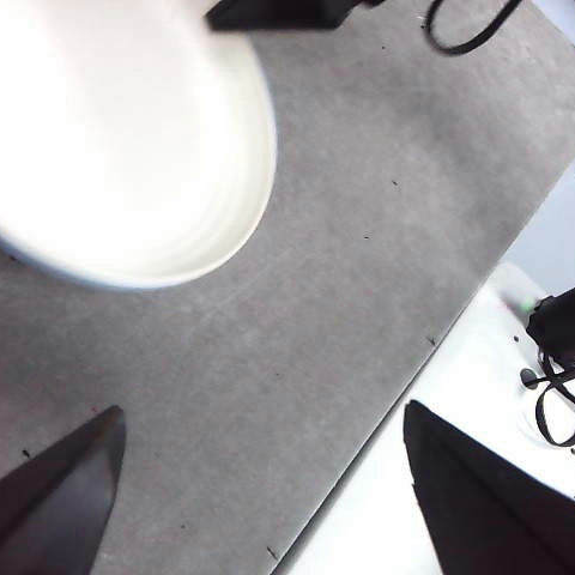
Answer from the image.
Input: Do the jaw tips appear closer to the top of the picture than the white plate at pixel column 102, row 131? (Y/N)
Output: N
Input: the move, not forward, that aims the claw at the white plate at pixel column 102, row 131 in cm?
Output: left: 8.9 centimeters, up: 4.7 centimeters
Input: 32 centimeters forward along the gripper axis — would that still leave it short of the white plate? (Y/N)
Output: N
